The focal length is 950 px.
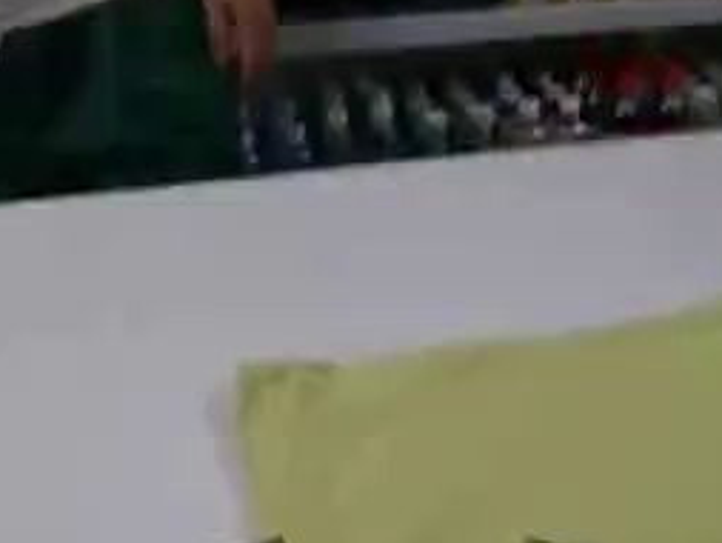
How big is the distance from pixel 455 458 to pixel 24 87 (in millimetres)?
734

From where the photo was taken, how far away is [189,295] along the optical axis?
512mm

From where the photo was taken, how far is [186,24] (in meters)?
0.97

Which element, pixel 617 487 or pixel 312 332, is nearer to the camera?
pixel 617 487

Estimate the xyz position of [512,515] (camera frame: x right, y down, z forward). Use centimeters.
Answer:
(5.6, 9.1, 34.6)

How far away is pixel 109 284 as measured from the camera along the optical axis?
0.53 meters

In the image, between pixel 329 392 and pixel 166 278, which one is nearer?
pixel 329 392

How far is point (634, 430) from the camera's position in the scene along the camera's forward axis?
0.39 metres

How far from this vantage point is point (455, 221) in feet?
1.92

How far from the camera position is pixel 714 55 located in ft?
5.34

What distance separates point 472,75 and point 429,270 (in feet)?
3.69

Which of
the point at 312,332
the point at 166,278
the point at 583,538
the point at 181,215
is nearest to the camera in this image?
the point at 583,538

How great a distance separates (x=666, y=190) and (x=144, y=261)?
0.34 meters

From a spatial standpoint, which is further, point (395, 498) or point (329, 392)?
point (329, 392)

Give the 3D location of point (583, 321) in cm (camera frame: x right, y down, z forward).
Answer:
(11.1, 2.5, 47.1)

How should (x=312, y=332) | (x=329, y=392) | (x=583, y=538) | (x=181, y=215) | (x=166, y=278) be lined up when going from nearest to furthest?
(x=583, y=538)
(x=329, y=392)
(x=312, y=332)
(x=166, y=278)
(x=181, y=215)

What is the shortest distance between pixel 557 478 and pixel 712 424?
0.08 m

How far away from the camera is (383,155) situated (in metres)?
1.43

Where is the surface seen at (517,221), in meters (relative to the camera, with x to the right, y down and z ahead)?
(0.096, -0.030, 0.582)

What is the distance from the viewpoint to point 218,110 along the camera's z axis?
1.02m

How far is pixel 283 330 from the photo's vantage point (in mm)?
477

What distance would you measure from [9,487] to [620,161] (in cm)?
46.1

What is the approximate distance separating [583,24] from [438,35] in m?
0.22
